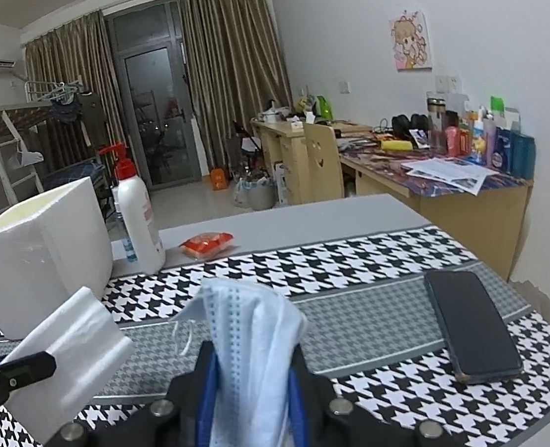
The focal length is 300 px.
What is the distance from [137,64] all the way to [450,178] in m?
3.955

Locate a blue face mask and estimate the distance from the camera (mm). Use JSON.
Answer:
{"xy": [250, 381], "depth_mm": 100}

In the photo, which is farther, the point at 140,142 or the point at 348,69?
the point at 140,142

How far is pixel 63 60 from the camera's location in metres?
2.843

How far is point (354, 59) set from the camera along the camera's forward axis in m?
1.850

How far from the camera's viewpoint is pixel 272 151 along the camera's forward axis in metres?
2.705

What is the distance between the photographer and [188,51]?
3.240 metres

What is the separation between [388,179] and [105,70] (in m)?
3.815

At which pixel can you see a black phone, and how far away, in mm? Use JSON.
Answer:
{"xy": [471, 321], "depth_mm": 248}

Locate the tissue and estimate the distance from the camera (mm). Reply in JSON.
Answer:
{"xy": [72, 356], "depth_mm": 165}

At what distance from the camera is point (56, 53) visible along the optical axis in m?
2.779

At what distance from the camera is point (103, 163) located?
336.6 centimetres

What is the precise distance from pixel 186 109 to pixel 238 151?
1.046m

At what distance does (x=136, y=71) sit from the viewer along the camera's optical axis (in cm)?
333.7

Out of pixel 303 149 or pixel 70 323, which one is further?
pixel 303 149

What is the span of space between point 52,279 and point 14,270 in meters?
0.058

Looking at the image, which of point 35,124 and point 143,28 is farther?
point 143,28

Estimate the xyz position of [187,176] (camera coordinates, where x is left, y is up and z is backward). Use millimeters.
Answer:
(1177, 663, -3996)

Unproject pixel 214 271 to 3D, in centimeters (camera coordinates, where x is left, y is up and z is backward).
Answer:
(8.5, -6.6, -41.3)

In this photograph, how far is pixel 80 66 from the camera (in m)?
2.928
